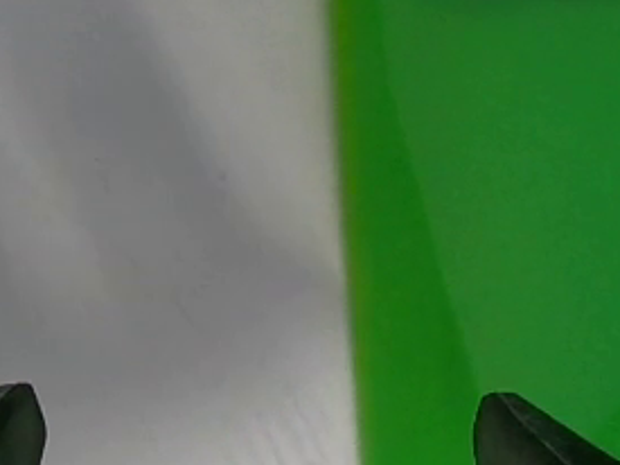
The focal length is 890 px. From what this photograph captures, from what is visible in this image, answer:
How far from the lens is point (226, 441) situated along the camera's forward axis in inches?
7.06

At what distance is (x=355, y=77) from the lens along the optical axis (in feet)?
0.590

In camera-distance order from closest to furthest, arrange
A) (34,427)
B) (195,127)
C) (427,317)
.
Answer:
(34,427), (195,127), (427,317)

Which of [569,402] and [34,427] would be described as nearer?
[34,427]

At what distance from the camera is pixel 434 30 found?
182 mm

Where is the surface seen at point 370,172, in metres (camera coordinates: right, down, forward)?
(0.012, -0.012, 0.183)

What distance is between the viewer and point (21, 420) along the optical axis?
140 millimetres

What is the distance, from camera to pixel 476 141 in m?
0.189

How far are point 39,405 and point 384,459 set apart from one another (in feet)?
0.253

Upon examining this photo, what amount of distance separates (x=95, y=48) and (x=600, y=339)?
13.0cm

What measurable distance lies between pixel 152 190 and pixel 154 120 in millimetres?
13

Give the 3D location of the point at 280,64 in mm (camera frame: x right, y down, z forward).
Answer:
(-6, -32, 175)

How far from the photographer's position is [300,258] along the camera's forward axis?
0.593ft

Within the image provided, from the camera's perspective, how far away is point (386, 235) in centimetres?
18.5

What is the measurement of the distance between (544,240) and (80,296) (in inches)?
3.99

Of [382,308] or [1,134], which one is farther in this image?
[382,308]

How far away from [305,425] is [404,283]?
37mm

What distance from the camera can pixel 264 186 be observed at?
17.7 cm

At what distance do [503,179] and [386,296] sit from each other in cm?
3.6

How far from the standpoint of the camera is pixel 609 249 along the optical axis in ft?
0.672

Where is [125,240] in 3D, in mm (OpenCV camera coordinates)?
(-35, 2, 168)

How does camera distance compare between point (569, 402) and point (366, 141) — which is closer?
point (366, 141)

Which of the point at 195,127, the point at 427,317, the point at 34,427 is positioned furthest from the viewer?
the point at 427,317
